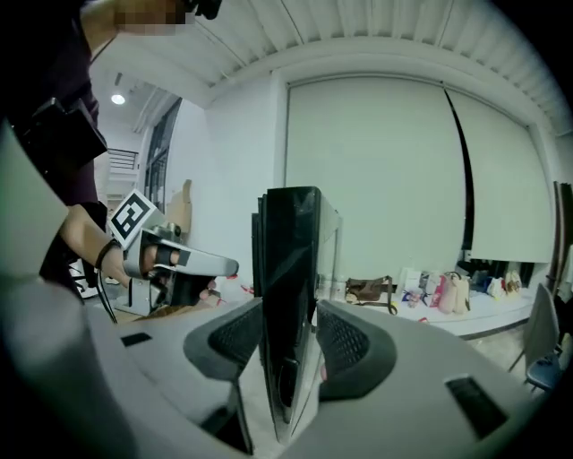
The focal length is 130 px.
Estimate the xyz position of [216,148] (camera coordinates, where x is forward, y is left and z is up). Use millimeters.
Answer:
(1334, 870, 985)

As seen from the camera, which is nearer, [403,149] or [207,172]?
[403,149]

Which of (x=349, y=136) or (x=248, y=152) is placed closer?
(x=349, y=136)

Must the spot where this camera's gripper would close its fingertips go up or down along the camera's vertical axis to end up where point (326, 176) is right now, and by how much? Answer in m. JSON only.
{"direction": "up", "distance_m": 0.514}

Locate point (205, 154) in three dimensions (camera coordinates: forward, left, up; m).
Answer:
(1.420, 1.074, 0.981)

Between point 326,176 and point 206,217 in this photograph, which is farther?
point 206,217

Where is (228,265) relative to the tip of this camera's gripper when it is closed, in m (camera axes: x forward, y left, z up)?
(0.054, 0.071, 0.010)

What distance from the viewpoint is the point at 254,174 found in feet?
3.73

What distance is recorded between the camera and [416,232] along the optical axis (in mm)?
825

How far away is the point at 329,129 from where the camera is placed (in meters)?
0.99

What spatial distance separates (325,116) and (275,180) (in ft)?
2.50

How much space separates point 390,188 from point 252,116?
145.4 cm

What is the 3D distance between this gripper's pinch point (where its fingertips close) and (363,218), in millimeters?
1059

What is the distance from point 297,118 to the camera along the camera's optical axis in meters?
1.09

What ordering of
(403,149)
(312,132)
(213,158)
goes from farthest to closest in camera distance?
1. (213,158)
2. (312,132)
3. (403,149)

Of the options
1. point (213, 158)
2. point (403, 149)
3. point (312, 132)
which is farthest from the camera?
point (213, 158)

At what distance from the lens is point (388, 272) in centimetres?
93.3

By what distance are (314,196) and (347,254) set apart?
1.07 meters

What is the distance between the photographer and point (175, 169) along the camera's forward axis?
1797 mm

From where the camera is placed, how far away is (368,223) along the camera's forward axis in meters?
0.97

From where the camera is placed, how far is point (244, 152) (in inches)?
45.90

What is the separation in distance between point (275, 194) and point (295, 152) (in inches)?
48.98

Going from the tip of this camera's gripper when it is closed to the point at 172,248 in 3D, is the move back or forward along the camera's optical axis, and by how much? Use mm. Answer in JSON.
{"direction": "forward", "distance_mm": 31}

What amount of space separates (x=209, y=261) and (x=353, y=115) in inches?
56.60

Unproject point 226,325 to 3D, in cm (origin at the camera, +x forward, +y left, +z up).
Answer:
(6.4, 3.6, -5.3)

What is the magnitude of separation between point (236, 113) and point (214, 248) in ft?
5.18

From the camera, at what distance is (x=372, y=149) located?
88.6 cm
